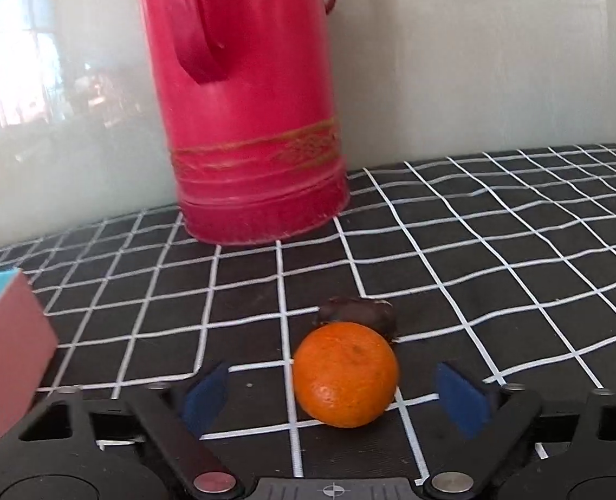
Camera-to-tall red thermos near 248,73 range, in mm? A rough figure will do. 240
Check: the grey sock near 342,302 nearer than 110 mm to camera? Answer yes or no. Not visible.
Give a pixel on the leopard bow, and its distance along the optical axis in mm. No leopard bow in this image.
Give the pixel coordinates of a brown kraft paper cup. Brown kraft paper cup not visible.
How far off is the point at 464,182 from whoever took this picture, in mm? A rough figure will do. 341
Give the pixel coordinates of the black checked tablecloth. 551,246
